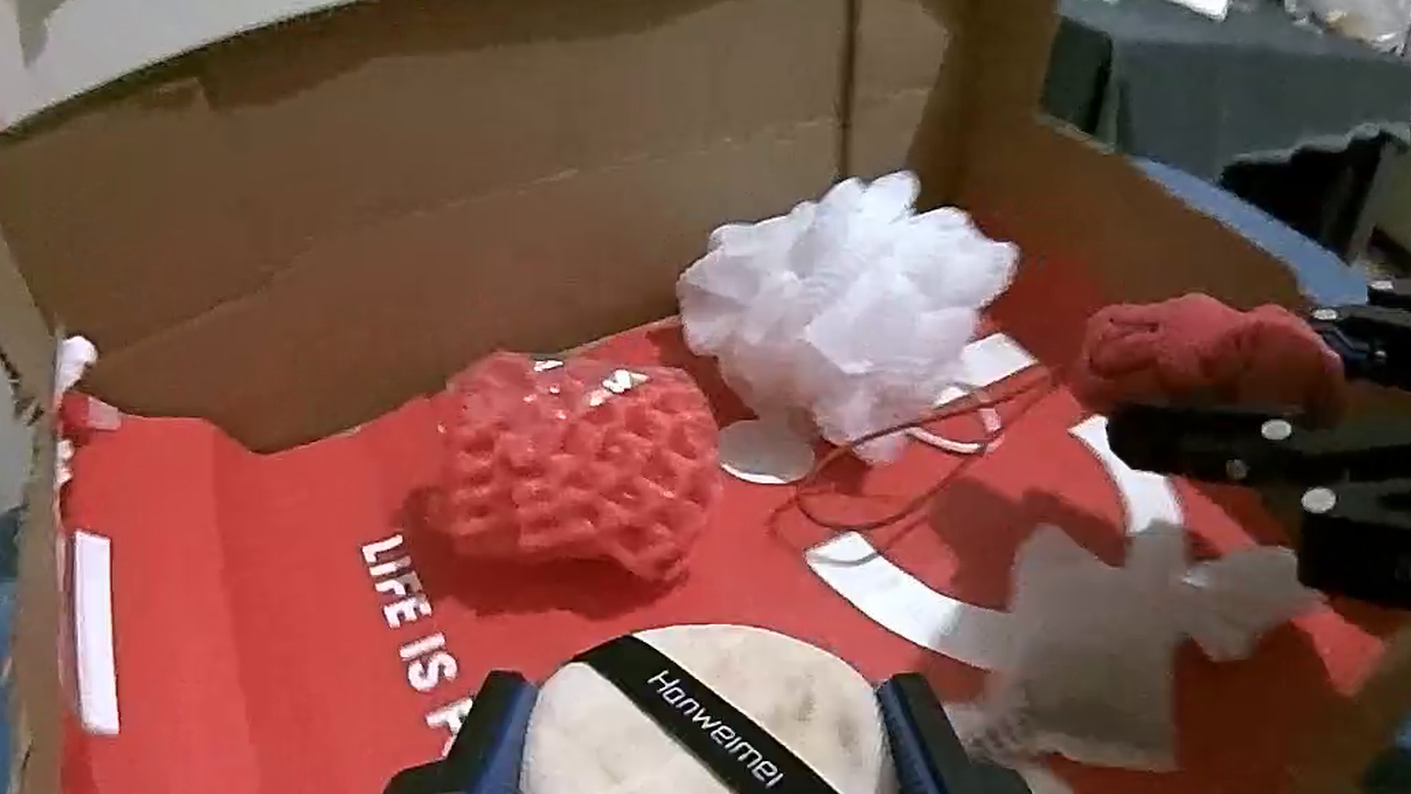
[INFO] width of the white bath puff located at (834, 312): 84 millimetres
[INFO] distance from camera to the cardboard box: 217 millimetres
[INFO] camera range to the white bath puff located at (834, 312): 232 millimetres
